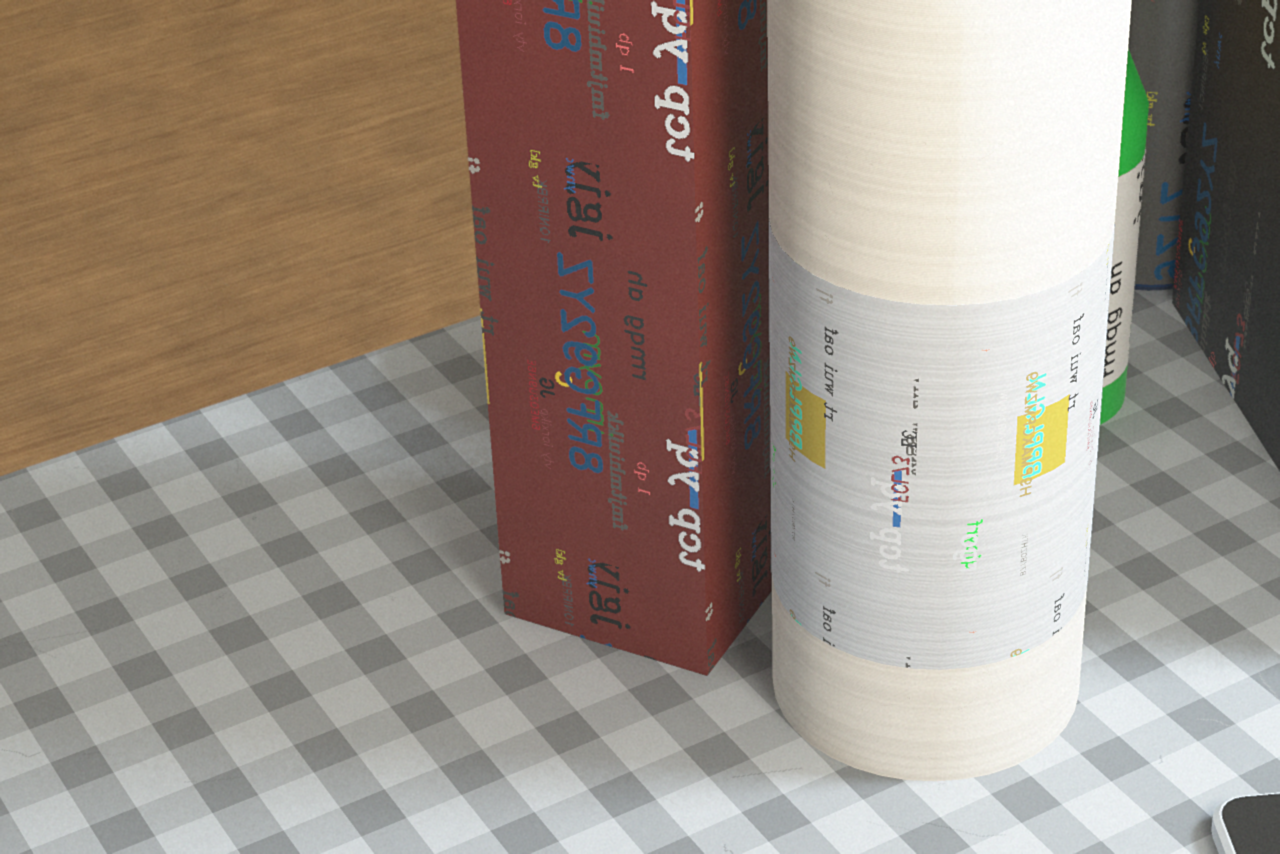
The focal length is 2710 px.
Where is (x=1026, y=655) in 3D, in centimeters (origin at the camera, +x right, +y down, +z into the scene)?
(10.4, 6.2, 73.1)

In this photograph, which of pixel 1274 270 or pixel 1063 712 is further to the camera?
pixel 1274 270

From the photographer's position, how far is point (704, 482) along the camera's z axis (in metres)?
0.749

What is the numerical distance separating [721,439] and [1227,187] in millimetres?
222

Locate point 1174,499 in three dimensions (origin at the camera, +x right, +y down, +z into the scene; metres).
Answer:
(0.168, 0.023, 0.851)

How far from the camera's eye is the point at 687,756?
2.493ft

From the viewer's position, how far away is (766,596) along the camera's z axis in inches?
32.11

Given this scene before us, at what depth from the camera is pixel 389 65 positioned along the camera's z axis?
8.401 ft

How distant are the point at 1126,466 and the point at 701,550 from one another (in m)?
0.175

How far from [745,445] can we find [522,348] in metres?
0.070

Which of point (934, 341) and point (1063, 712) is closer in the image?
point (934, 341)

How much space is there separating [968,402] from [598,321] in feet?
0.368

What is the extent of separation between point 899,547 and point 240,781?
19.9 centimetres

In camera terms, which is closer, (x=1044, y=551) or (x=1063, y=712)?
(x=1044, y=551)

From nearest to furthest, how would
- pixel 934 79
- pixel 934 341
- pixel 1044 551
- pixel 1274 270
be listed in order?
pixel 934 79, pixel 934 341, pixel 1044 551, pixel 1274 270

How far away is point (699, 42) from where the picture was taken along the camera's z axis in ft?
2.216

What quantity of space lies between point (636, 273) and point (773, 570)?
0.097 meters

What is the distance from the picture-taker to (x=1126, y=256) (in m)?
0.855

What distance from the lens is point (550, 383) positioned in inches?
29.71

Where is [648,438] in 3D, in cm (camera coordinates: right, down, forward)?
(0.2, 0.3, 74.8)

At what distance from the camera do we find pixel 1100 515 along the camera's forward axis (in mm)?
846

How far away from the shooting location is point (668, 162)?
69.4cm

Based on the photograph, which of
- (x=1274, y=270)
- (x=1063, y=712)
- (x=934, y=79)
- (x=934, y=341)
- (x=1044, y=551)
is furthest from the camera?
(x=1274, y=270)
